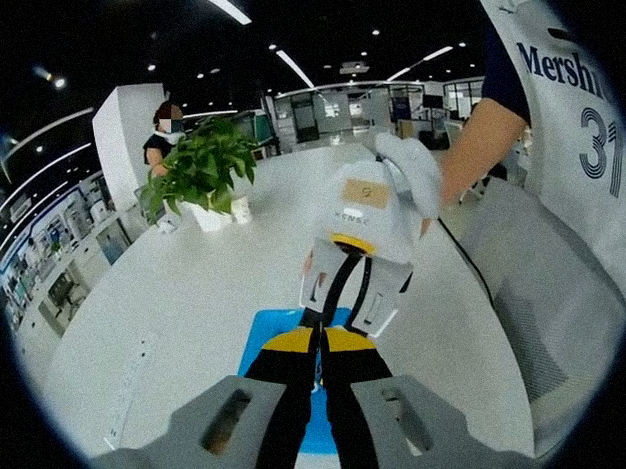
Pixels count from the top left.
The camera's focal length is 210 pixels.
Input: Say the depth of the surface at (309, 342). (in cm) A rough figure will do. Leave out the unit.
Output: 10
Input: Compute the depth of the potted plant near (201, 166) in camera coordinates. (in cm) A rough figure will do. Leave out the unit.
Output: 43
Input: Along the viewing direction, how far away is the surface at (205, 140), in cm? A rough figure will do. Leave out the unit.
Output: 48
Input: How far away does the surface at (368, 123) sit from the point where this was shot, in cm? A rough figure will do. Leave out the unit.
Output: 511
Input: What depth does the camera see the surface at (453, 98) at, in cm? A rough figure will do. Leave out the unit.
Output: 377
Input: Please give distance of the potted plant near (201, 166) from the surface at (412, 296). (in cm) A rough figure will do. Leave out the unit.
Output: 53
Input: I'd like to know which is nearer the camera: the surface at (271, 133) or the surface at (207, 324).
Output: surface at (207, 324)
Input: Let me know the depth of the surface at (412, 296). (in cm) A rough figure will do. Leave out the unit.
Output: 29
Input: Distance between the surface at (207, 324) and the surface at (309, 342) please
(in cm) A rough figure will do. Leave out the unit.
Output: 29
